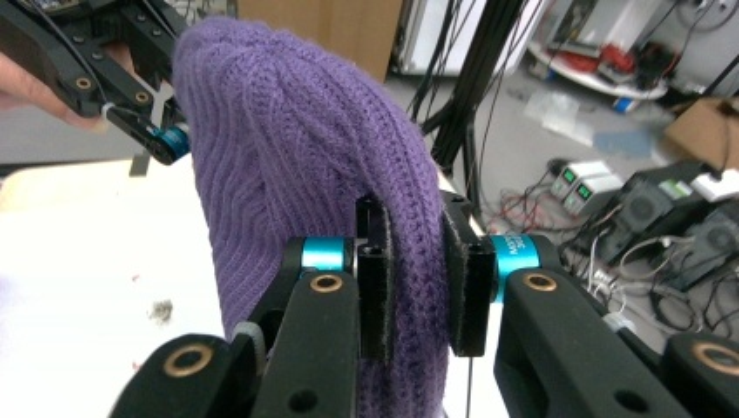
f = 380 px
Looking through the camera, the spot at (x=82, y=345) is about 343 mm away.
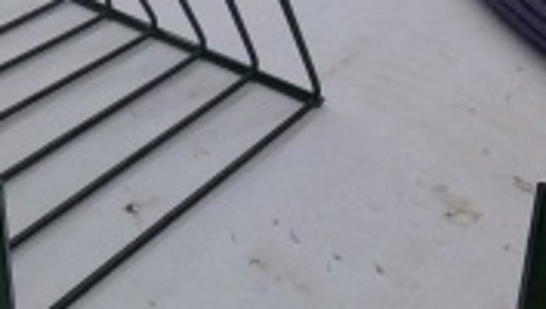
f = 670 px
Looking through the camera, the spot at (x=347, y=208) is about 242 mm away.
